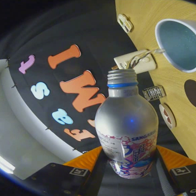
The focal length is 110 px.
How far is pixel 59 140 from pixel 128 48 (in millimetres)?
1588

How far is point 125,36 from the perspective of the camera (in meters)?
0.649

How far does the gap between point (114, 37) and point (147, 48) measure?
0.392 m

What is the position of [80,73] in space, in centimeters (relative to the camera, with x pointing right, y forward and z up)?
(-14.2, 84.5, 22.0)

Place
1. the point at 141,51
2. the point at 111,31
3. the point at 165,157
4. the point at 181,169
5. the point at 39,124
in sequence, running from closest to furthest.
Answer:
the point at 181,169
the point at 165,157
the point at 141,51
the point at 111,31
the point at 39,124

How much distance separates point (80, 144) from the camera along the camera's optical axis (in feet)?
4.645

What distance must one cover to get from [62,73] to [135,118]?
2.854 ft

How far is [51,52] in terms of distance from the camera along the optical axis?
763 mm

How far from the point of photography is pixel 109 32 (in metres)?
0.653

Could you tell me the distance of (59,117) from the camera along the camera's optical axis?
1126 millimetres

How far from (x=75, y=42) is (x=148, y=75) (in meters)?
0.613

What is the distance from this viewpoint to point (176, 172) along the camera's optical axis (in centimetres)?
4.9

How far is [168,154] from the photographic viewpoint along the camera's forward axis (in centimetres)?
8.5

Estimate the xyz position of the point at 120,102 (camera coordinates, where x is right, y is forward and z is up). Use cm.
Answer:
(1.9, 9.1, -0.4)

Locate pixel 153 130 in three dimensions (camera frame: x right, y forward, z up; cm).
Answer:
(4.9, 8.6, -3.3)

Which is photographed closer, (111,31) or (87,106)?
(111,31)

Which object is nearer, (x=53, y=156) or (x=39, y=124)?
(x=39, y=124)

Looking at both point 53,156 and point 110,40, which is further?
point 53,156

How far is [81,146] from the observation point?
4.728 ft

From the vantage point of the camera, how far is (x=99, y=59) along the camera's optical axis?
774 millimetres

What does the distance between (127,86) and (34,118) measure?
1.524m

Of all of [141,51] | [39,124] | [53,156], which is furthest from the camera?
[53,156]

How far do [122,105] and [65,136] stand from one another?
142.9cm
